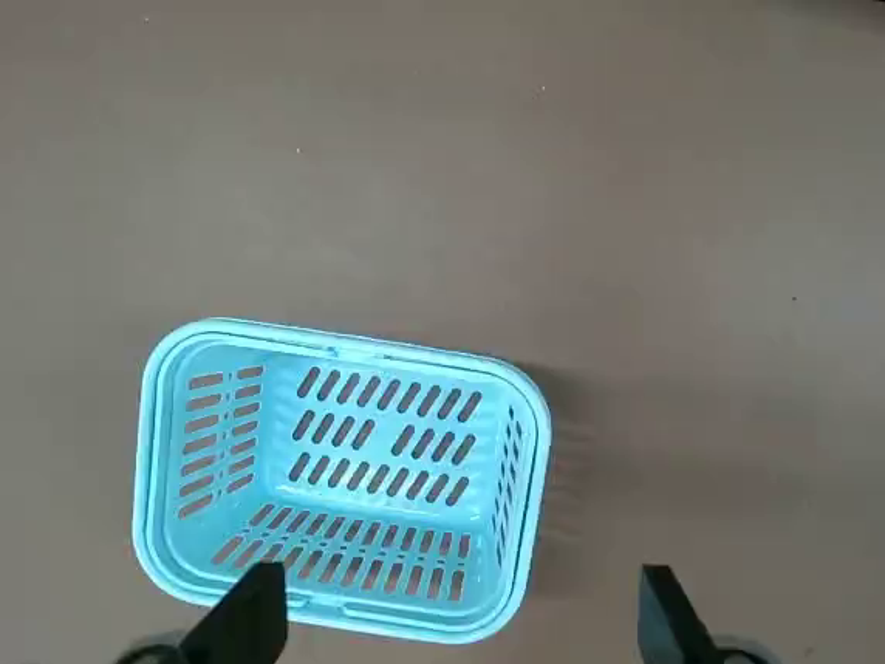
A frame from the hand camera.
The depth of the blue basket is 0.651 m.
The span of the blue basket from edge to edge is 0.319 m.
